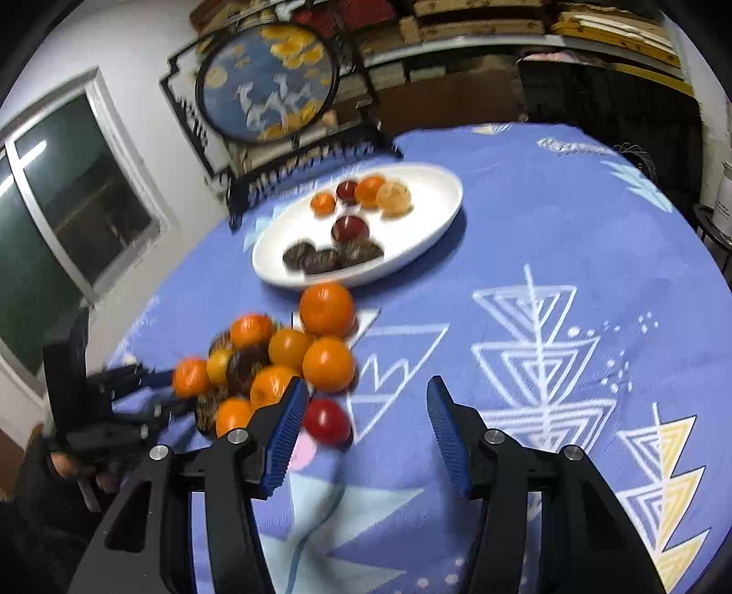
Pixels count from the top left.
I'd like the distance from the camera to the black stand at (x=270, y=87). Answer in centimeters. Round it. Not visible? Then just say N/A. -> 42 cm
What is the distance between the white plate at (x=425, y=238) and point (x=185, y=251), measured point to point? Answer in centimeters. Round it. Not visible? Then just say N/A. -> 147 cm
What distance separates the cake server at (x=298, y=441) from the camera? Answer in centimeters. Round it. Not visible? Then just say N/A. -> N/A
